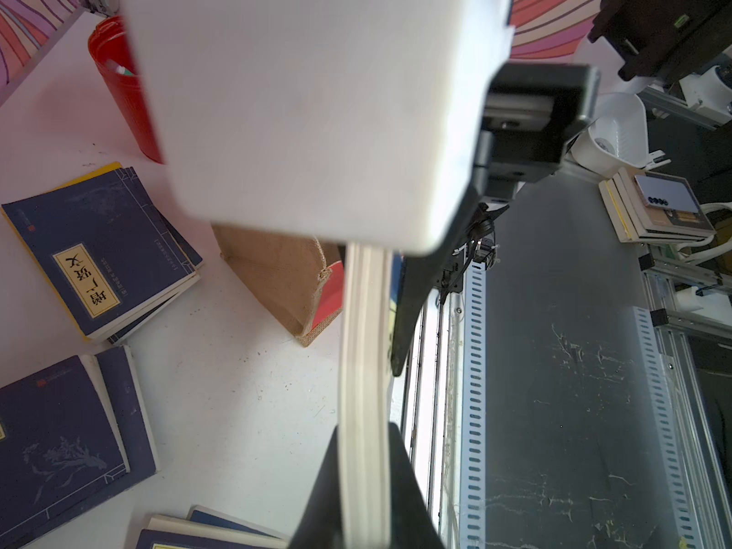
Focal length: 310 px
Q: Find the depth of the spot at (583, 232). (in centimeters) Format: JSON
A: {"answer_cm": 67.3}
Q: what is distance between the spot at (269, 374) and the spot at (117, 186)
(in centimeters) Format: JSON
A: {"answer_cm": 32.1}
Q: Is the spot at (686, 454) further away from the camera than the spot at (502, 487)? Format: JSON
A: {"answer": true}
